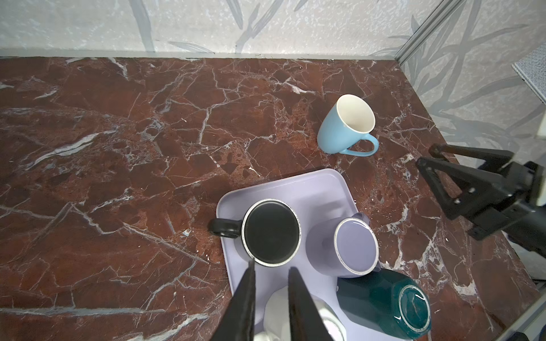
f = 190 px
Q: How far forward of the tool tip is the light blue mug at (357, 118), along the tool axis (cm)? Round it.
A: 34 centimetres
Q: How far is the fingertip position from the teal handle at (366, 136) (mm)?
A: 341 millimetres
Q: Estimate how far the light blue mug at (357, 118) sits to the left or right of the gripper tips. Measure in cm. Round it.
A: 18 centimetres to the right
